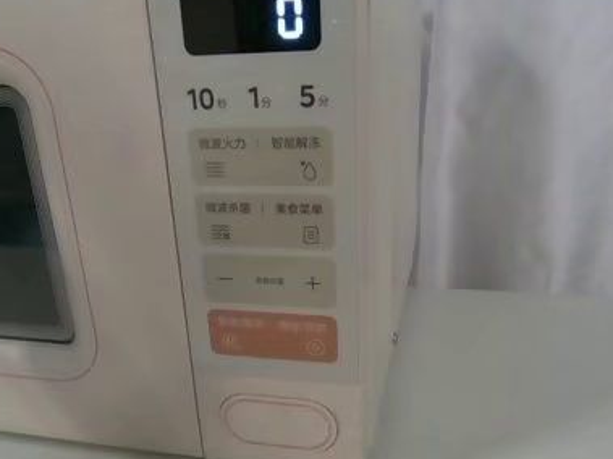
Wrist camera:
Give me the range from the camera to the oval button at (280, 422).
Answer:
about 29.6cm
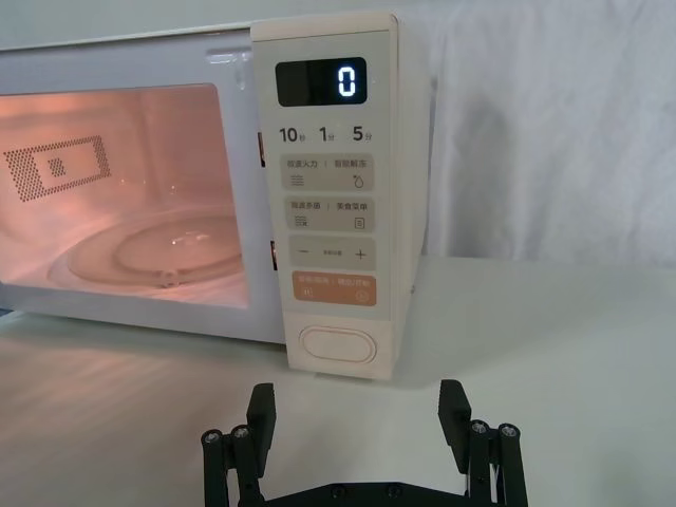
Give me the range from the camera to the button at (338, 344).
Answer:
about 30.5cm
